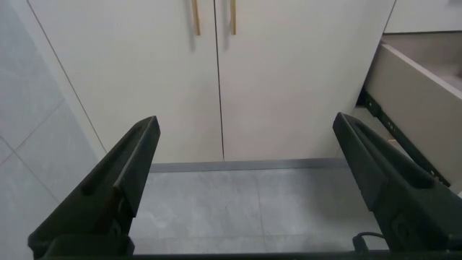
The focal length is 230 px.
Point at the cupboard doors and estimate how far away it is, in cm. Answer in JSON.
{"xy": [289, 72], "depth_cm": 64.4}
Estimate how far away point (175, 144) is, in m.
0.806
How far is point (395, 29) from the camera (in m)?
0.578
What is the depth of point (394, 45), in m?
0.609
